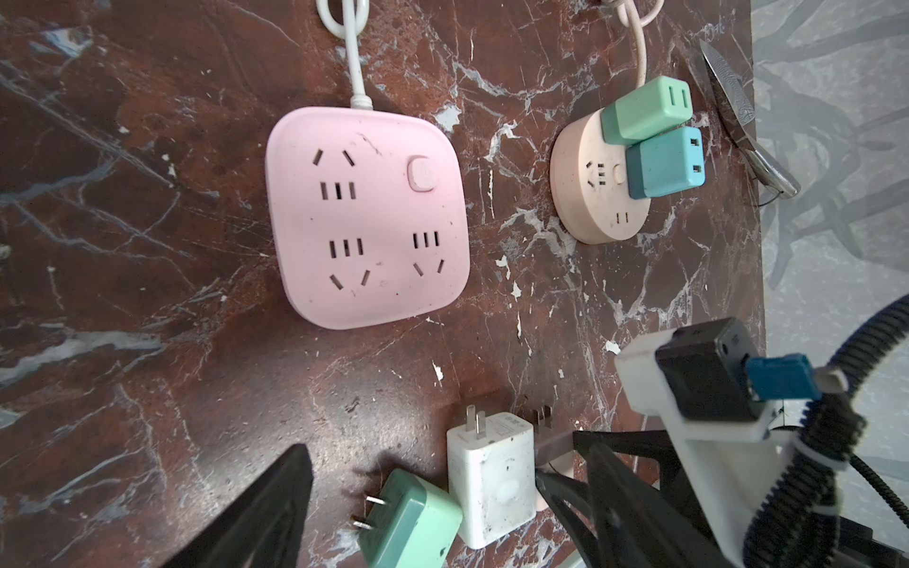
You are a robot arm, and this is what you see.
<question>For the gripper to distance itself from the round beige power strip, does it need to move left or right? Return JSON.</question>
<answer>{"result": "left"}</answer>
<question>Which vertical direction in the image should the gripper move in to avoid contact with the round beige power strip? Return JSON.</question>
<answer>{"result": "down"}</answer>
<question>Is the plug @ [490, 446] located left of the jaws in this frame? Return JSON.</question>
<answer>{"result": false}</answer>
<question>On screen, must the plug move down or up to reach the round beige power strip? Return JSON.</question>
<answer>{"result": "up"}</answer>
